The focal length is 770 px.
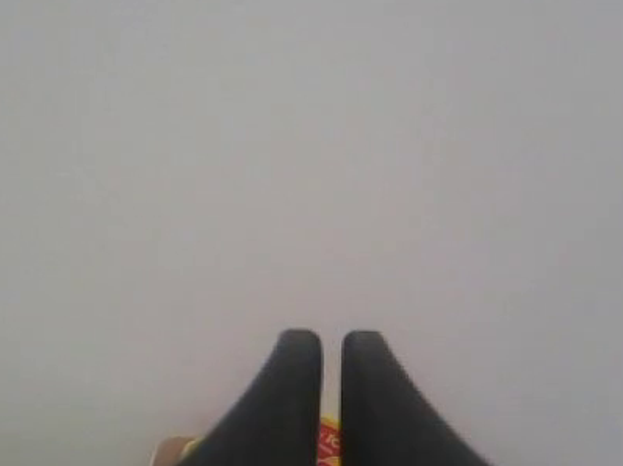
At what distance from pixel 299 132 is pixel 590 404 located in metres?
0.379

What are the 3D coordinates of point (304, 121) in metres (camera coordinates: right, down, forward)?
(-0.006, -0.095, 0.650)

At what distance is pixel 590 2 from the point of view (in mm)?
633

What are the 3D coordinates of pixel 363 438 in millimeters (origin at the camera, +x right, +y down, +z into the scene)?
(6, 22, 82)

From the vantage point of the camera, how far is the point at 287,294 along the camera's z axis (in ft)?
2.265

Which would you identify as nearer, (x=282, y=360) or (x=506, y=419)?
(x=282, y=360)

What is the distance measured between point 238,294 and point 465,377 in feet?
0.738

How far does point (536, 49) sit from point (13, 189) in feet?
1.487

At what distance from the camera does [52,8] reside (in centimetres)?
61.9

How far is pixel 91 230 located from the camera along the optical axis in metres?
0.667

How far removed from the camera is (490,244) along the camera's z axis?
68.5 cm

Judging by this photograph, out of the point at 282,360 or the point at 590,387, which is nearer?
the point at 282,360

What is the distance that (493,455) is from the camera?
0.738 metres

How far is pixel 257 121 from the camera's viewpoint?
64.9cm

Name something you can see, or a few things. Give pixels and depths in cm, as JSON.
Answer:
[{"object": "wall", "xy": [346, 102], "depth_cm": 64.8}]

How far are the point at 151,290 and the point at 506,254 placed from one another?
31.7cm

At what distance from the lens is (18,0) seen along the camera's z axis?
2.025 feet

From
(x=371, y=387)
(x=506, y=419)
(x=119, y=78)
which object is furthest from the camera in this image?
(x=506, y=419)
